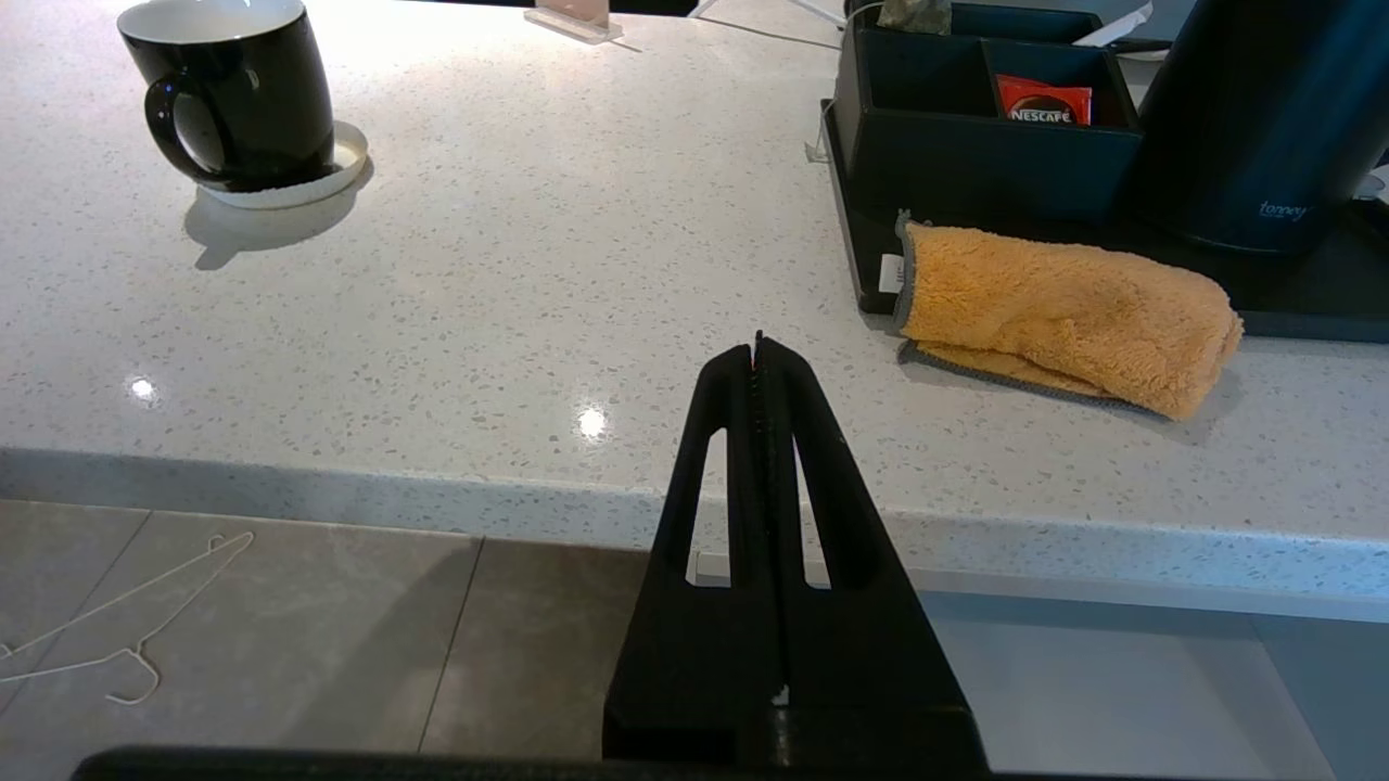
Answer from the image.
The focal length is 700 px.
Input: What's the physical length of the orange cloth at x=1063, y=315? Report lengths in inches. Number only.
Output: 6.1
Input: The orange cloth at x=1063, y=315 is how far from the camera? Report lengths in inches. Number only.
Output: 12.4
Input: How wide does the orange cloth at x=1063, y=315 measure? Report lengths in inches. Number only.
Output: 2.7
